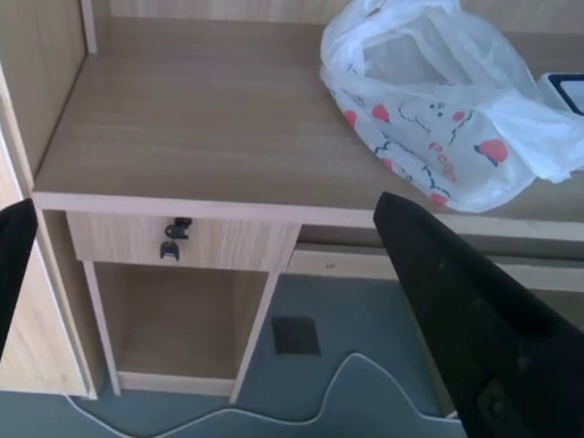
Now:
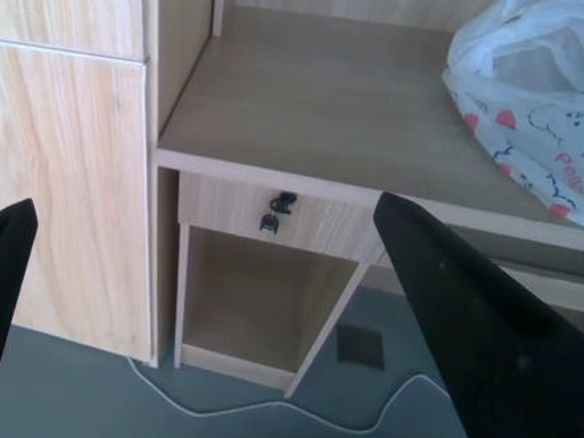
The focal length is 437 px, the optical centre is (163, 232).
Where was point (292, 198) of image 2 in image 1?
[187, 222]
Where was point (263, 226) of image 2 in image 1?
[163, 253]
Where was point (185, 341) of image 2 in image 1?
[119, 369]
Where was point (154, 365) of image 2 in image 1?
[93, 397]
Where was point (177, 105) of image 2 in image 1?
[53, 138]
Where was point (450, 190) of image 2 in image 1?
[339, 192]
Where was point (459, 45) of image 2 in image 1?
[329, 42]
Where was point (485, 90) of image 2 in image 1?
[358, 86]
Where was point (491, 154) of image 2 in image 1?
[373, 150]
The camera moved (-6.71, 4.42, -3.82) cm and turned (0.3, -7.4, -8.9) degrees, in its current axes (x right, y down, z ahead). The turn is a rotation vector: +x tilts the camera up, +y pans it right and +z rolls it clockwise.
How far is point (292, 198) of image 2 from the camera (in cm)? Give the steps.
Match in image 1: (187, 222)
Lens distortion: small
With the camera's turn undone = (187, 222) rotated by (-0.3, 7.4, 8.9) degrees = (245, 232)
Disparity in x = 245 - 292 = -47 px
Pixels from centre = 245 - 163 = 82 px
Depth = (focal length * move right - pixels from centre * move ahead) / disparity = (437 * (-6.71) - 82 * (-3.82)) / (-47) = (-2932.27 - (-313.24)) / (-47) = -2619.03 / (-47) = 55.7 cm
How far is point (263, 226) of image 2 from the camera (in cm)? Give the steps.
Match in image 1: (163, 253)
Lens distortion: small
With the camera's turn undone = (163, 253) rotated by (-0.3, 7.4, 8.9) degrees = (216, 260)
Disparity in x = 216 - 263 = -47 px
Pixels from centre = 216 - 163 = 53 px
Depth = (focal length * move right - pixels from centre * move ahead) / disparity = (437 * (-6.71) - 53 * (-3.82)) / (-47) = (-2932.27 - (-202.46)) / (-47) = -2729.81 / (-47) = 58.1 cm
